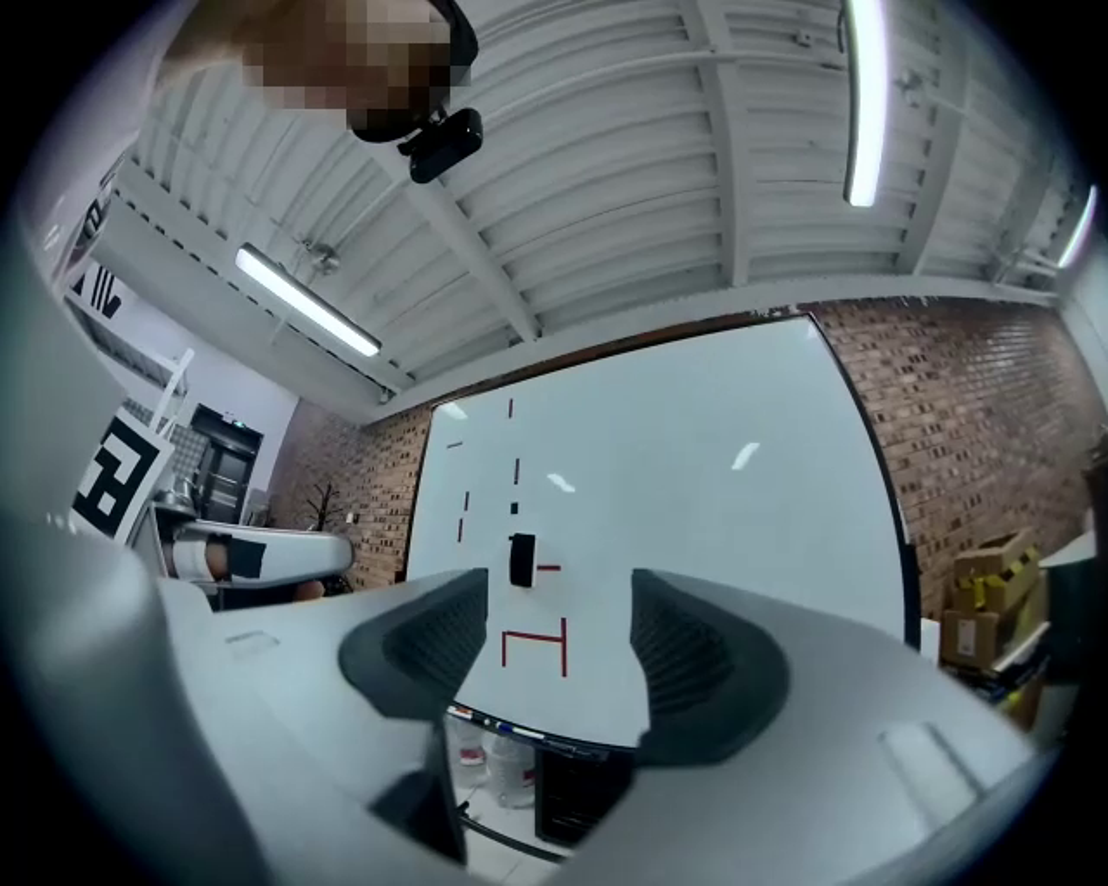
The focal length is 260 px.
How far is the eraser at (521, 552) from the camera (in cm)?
55.0
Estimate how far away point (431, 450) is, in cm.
81.0
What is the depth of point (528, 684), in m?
0.42
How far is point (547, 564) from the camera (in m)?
0.52
